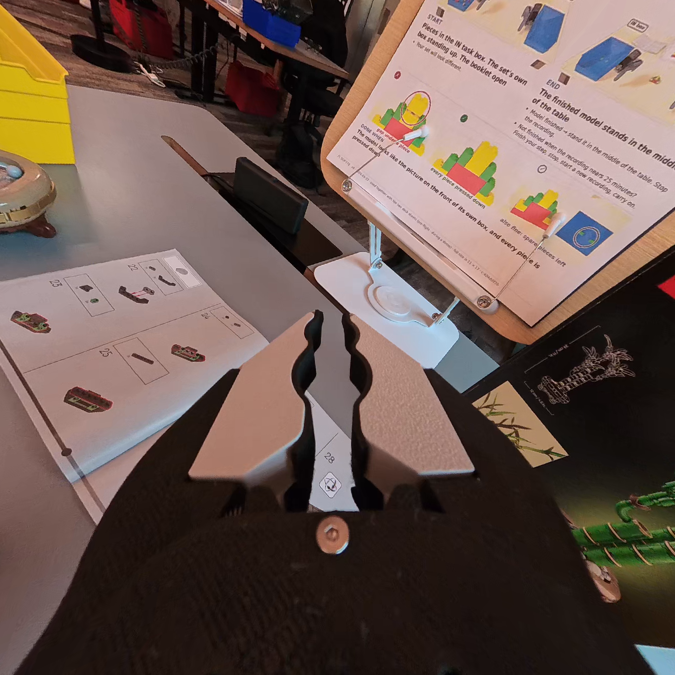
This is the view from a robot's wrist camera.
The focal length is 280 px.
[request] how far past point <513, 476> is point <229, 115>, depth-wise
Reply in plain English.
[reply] Estimated 100 inches.
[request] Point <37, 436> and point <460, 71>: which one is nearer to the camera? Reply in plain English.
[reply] Point <37, 436> is the nearer one.
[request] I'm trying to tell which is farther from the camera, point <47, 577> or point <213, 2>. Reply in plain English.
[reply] Point <213, 2> is the more distant one.
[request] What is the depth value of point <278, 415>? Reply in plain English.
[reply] The camera is 3 inches from point <278, 415>.
